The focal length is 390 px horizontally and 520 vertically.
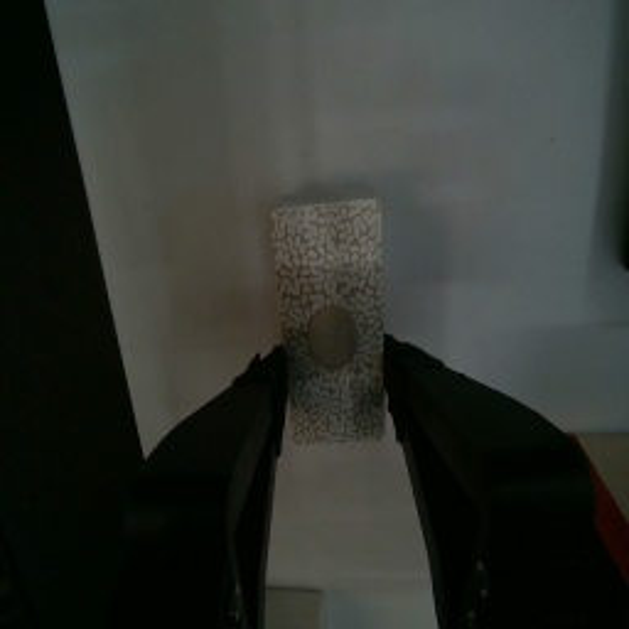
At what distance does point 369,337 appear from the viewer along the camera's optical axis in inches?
5.19

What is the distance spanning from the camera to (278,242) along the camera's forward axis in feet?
0.41

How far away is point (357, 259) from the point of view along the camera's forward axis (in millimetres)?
125

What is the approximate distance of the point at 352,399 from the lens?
5.40 inches

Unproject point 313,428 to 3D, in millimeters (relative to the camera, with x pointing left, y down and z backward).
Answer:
(1, 32, -142)

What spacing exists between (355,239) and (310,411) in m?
0.05

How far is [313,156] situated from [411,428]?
82 mm

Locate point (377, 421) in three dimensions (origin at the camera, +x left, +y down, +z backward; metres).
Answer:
(-0.022, 0.029, -0.139)

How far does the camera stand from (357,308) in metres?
0.13

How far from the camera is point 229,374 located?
0.575 feet

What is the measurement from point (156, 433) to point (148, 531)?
0.424 ft

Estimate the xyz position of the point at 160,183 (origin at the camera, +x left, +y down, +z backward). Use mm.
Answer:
(62, -39, -154)

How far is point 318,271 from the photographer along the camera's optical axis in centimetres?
12.7

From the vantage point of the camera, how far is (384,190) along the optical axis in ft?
0.49

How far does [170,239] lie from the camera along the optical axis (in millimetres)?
160

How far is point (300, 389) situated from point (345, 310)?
0.03m
